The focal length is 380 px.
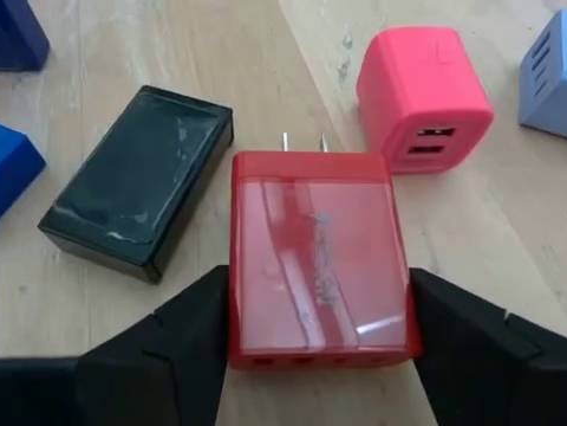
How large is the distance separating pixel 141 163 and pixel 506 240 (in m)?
0.121

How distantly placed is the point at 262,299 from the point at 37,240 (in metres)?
0.079

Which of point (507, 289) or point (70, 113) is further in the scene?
point (70, 113)

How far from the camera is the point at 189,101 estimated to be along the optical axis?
5.05 inches

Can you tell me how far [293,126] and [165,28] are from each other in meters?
0.079

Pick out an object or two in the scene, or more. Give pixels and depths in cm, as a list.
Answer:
- red charger (318, 268): 8.9 cm

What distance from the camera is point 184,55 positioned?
16.3 centimetres

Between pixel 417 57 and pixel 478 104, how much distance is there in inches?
0.95

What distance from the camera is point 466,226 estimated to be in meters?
0.130

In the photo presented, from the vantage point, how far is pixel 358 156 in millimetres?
106

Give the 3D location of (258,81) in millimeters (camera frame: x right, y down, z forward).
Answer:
(-11, -54, 158)

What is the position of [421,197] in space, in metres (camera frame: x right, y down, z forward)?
(0.048, -0.006, 0.135)

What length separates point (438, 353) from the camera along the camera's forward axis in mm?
82

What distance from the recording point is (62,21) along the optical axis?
0.168 metres

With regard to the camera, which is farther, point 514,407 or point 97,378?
point 514,407

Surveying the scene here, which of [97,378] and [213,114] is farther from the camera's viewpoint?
[213,114]

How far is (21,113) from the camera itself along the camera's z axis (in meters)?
0.141

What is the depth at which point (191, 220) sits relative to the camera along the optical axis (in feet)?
0.406
